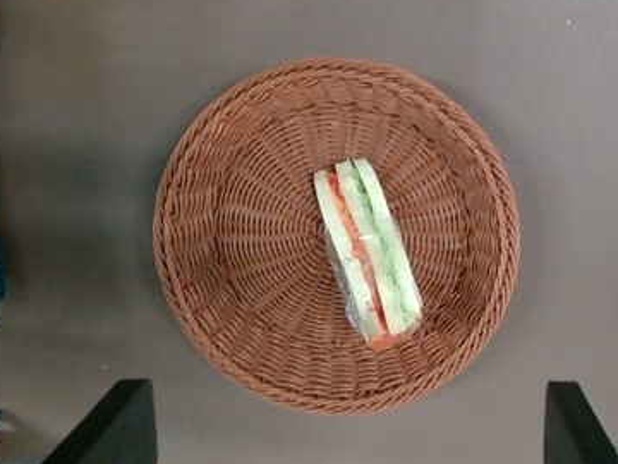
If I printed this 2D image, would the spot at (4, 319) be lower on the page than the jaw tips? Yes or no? no
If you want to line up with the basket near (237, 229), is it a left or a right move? left
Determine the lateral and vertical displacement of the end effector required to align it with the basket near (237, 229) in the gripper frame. left: 12.9 centimeters and down: 6.0 centimeters
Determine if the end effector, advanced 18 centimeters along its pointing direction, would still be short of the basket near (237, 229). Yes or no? yes
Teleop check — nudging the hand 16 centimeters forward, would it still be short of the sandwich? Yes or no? yes
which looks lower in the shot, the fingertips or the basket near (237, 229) the fingertips
